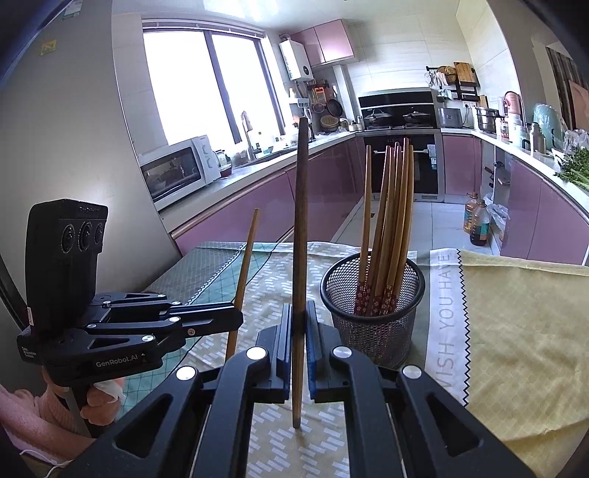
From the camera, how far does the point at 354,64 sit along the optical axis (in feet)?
6.239

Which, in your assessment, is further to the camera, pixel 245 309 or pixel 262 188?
pixel 262 188

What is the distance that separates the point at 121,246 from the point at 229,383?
55.9cm

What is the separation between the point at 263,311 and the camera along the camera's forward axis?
1.029 feet

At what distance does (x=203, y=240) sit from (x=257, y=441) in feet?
2.296

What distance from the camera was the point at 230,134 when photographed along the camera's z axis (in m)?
1.597

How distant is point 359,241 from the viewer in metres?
1.743

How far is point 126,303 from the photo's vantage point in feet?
0.448

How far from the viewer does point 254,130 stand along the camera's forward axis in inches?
59.02

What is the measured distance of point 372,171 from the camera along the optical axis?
2161mm

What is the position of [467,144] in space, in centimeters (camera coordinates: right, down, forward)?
(158.0, -102.0, 145.0)

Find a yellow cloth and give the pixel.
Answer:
(515, 330)

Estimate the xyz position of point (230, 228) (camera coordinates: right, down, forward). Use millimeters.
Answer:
(-256, -104, 859)

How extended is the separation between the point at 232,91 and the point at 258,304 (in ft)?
6.485

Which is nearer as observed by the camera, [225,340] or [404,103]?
[225,340]

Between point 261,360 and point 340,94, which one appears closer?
point 261,360

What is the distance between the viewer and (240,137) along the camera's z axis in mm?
1660

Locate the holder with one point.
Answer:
(371, 313)

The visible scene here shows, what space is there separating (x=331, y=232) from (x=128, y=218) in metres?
1.419
